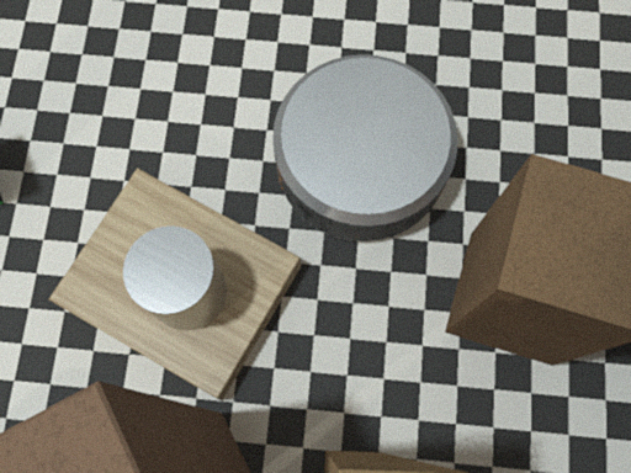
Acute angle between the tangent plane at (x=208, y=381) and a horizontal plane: 0°
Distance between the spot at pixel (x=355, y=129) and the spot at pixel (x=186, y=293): 4 inches
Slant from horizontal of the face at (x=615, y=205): 0°
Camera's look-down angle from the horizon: 74°
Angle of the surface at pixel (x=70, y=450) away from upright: 90°
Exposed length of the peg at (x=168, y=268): 2 inches
